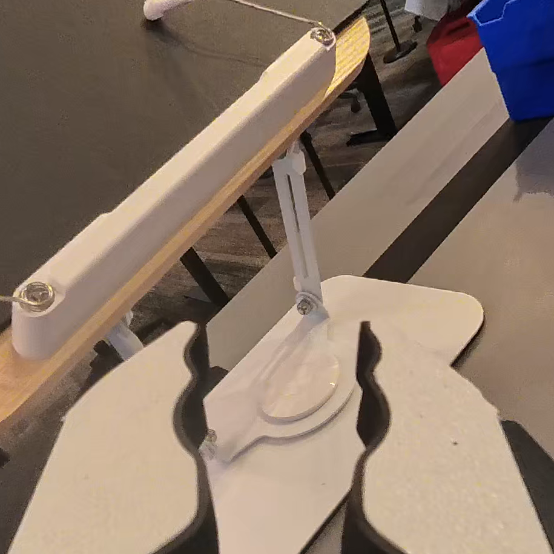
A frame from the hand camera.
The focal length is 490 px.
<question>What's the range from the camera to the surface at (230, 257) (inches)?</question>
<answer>About 100.3 in</answer>
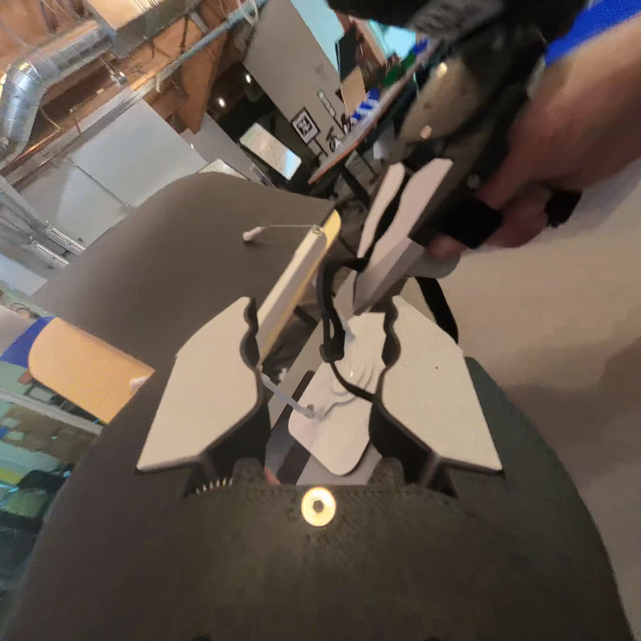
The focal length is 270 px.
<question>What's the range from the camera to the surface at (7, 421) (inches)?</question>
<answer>About 155.1 in</answer>
